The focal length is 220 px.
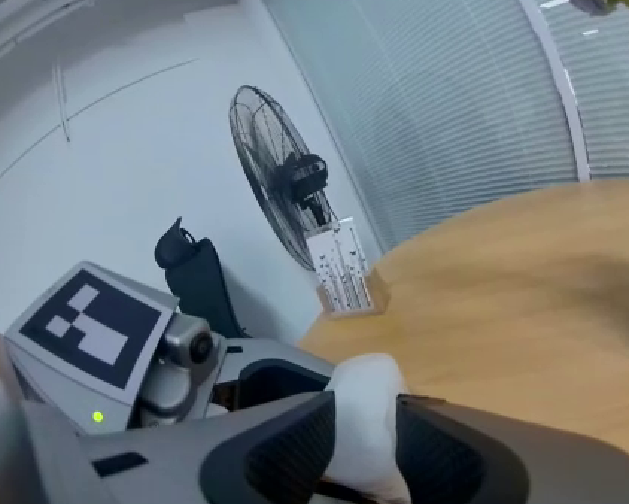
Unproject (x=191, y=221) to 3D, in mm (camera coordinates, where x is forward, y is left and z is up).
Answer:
(1276, 709, 184)

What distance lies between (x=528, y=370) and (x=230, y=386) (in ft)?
0.723

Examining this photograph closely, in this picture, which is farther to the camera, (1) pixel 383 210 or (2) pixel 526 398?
(1) pixel 383 210

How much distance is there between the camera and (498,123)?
1.722 feet

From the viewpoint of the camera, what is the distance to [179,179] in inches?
49.33

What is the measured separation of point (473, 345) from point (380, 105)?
3.465 feet

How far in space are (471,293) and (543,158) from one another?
61.8 centimetres

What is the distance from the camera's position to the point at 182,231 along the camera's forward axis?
103.1 cm

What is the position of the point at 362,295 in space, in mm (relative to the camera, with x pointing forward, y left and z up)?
(319, -70, -64)

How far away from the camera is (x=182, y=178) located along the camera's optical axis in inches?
49.48

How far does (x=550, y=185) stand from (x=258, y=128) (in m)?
0.899

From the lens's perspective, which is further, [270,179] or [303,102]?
[303,102]

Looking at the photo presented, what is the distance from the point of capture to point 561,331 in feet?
0.382

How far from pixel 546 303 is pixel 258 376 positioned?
0.913ft

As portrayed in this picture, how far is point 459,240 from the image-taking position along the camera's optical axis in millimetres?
391

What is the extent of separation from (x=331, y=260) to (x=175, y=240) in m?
0.973

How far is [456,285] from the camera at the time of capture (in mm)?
267

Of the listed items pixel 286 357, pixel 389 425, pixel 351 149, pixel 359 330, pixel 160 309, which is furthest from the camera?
pixel 351 149

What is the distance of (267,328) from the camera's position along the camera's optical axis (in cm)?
137.8

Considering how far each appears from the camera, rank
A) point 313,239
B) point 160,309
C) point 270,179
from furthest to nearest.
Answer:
point 270,179 → point 313,239 → point 160,309

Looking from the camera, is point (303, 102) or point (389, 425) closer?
point (389, 425)

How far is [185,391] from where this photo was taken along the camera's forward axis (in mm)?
96

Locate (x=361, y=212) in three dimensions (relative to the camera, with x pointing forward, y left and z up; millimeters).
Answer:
(1369, -283, 248)
